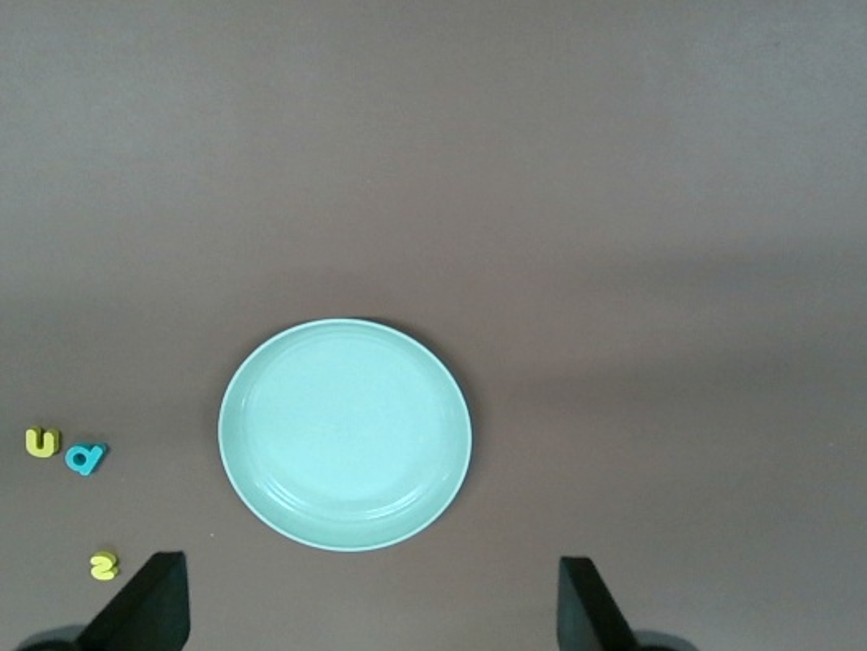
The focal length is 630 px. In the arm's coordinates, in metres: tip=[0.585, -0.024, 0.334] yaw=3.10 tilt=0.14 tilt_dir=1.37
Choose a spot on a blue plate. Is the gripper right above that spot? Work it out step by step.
Blue plate: pixel (345, 420)
Going straight down, the gripper lands at: (411, 310)
Offset right in the image ≈ -0.054 m
Offset up in the image ≈ -0.091 m
Image right, in the arm's axes = (cos(yaw), sin(yaw)) = (cos(3.10), sin(3.10)) = (-0.999, 0.042)
Image up, in the arm's axes = (-sin(yaw), cos(yaw)) = (-0.042, -0.999)
Move = offset right * image right + offset up * image up = -0.054 * (-0.999, 0.042) + (-0.091) * (-0.042, -0.999) = (0.058, 0.089) m
New position = tip + move = (0.585, -0.024) + (0.058, 0.089) = (0.643, 0.065) m
Length of the move = sqrt(0.058^2 + 0.089^2) = 0.106 m
Lined up (within 0.02 m)? 0.106 >= 0.02, so no
